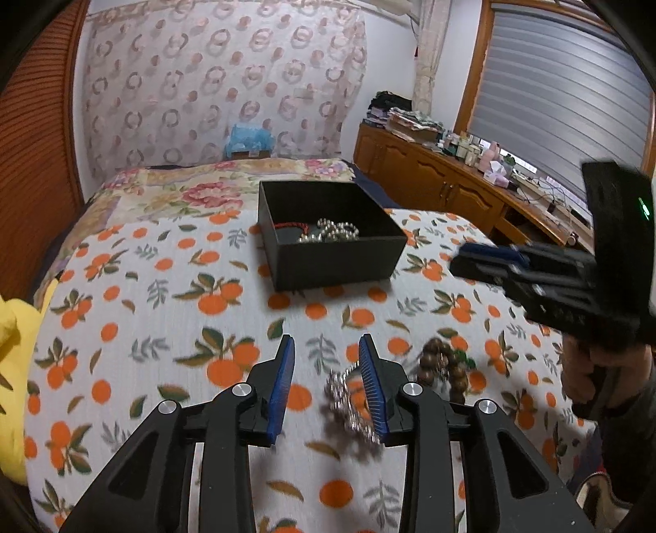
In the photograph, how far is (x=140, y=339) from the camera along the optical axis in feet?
0.534

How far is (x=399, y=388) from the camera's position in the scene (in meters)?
0.078

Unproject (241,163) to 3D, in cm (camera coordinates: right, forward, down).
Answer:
(-46.7, 121.4, -62.7)

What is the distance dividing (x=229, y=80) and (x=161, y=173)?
993mm

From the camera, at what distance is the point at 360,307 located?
0.236 meters

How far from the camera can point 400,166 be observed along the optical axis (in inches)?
66.69

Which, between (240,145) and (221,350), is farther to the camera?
(240,145)

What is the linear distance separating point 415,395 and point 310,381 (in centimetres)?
11.4

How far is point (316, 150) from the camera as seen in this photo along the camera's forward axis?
198.6 cm

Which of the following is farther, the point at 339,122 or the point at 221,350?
the point at 339,122

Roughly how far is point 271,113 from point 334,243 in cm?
201.1

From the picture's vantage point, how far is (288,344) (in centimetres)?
11.2

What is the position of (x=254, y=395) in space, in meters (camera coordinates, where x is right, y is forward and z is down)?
(-0.024, 0.075, 0.038)

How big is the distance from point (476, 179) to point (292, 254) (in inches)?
55.29

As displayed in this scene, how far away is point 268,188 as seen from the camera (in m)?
0.278

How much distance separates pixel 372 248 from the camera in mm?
229

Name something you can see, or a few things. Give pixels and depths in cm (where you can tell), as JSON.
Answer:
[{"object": "floral quilt", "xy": [184, 188], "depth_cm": 97.2}, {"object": "orange-print sheet", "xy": [164, 287], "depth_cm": 20.7}, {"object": "red cord bracelet", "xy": [298, 225]}, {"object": "wooden dresser", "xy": [431, 172], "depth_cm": 144.7}, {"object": "brown wooden bead bracelet", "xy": [445, 366]}, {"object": "silver bead chain", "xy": [348, 406]}]

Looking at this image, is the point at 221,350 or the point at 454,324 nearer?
the point at 221,350
